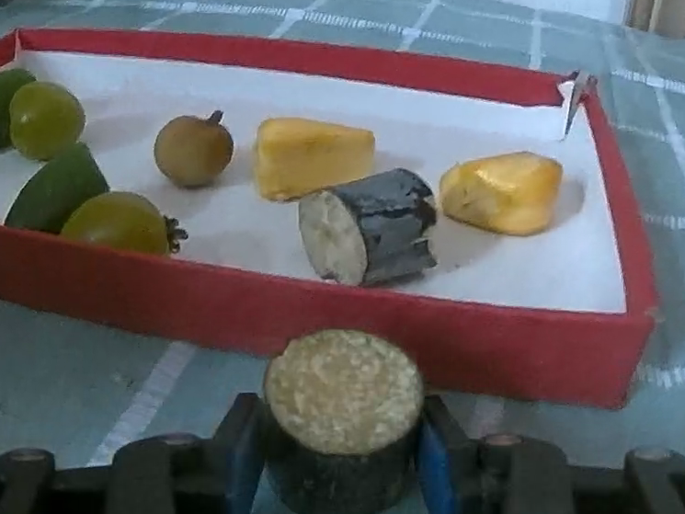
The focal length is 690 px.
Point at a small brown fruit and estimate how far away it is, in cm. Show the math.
Location: (192, 150)
Edges: (155, 156), (232, 146)
Apparent size = sqrt((232 - 155)^2 + (156 - 146)^2) = 78 px
Physical size: about 3.1 cm
Depth = focal length * physical size / apparent size = 690 * 3.1 / 78 = 27.4 cm
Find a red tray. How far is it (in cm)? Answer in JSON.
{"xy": [580, 358], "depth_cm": 17.2}
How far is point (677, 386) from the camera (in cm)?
19.4
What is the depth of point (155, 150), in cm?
26.7
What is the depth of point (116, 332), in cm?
20.3
